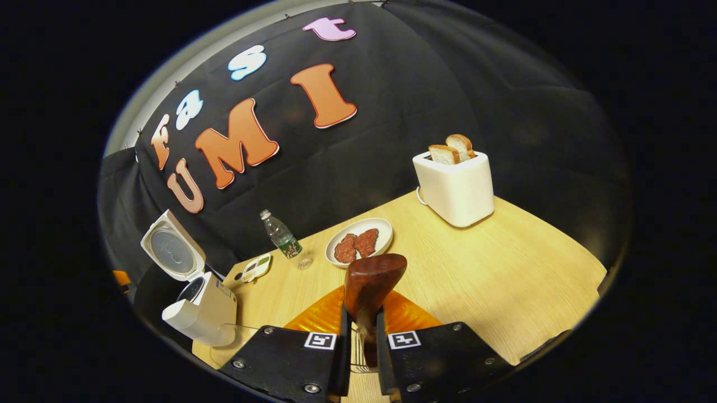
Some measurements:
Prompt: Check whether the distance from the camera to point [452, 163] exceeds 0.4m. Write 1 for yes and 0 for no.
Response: 0

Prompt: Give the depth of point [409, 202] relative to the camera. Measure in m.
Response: 0.579m

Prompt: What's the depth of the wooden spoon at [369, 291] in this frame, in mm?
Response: 82mm

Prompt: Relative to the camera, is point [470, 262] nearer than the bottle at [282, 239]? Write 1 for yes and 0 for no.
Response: 1

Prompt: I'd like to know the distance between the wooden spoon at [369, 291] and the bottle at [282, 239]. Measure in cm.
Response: 42.1cm

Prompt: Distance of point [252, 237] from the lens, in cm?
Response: 71.2cm

